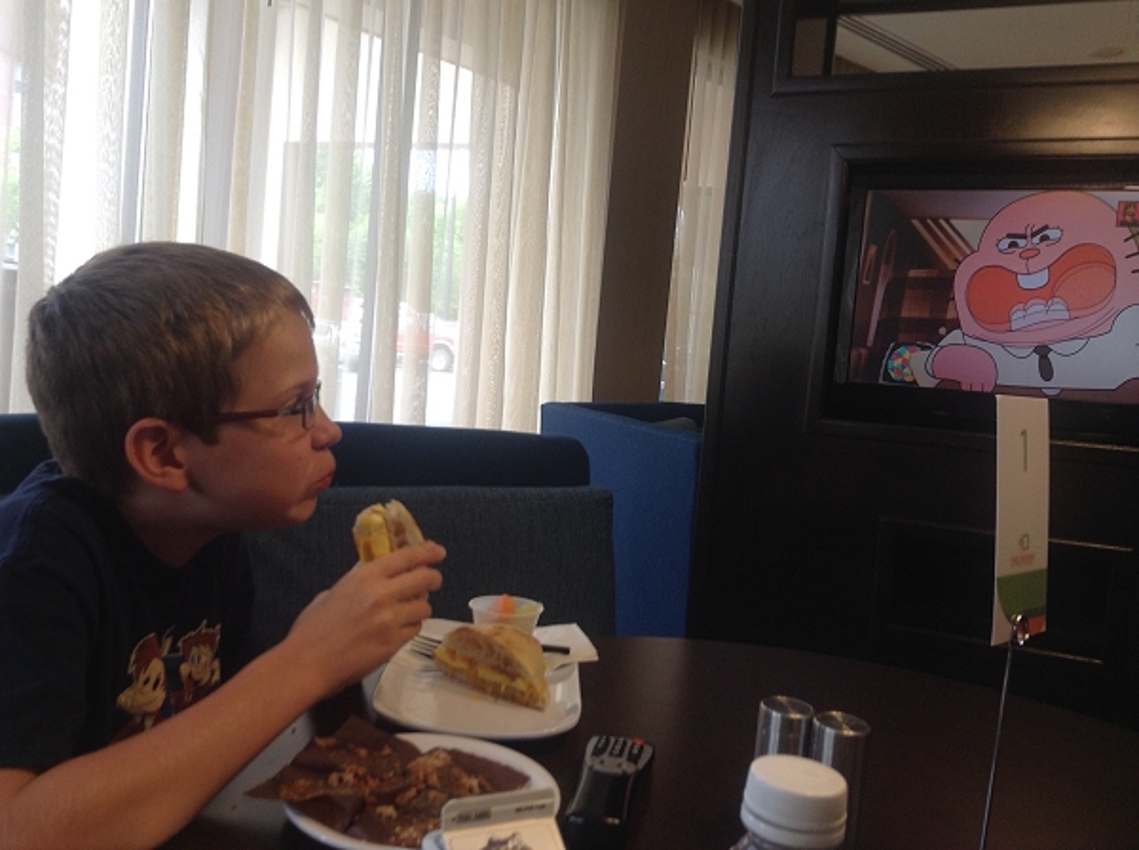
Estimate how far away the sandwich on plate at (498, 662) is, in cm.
106.0
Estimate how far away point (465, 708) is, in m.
1.005
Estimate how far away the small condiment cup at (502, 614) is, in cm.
122.9
